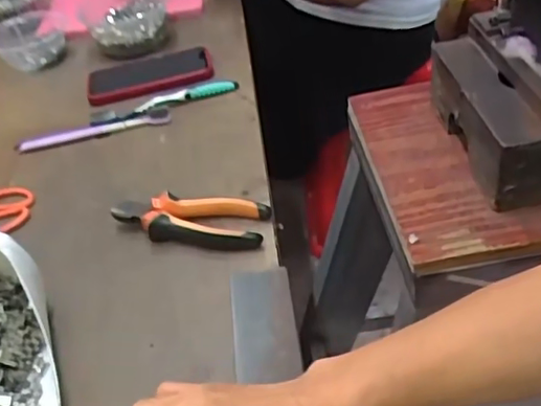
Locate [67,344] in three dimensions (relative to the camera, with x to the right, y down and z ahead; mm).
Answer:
(-165, 115, 484)

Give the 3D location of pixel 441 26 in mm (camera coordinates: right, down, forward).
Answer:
(404, -418, 1402)

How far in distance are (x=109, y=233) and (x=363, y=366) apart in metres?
0.315

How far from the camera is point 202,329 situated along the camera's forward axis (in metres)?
0.487

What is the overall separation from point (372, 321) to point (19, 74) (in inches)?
29.40

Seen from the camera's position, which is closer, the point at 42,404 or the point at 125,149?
the point at 42,404

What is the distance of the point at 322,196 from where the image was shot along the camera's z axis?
55.00 inches

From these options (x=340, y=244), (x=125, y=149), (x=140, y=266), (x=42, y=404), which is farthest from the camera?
(x=340, y=244)

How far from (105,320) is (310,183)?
0.931m

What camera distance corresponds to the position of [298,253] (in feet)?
4.990

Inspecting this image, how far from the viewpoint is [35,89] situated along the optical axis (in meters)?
0.840

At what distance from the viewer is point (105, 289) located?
530 millimetres

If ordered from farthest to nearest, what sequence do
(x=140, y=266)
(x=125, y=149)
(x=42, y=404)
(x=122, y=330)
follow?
(x=125, y=149) > (x=140, y=266) > (x=122, y=330) > (x=42, y=404)

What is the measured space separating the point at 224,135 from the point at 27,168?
0.749 ft

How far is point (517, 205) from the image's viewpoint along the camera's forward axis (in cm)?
56.5

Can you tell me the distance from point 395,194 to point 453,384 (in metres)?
0.279

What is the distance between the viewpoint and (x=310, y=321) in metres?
1.072

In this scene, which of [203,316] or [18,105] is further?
[18,105]

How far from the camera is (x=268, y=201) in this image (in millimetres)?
580

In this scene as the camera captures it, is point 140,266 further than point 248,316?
Yes

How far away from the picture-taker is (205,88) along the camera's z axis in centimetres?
75.9

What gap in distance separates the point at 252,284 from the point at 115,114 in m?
0.353

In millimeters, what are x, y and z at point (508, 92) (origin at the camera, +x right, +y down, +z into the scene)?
(235, -109, 584)
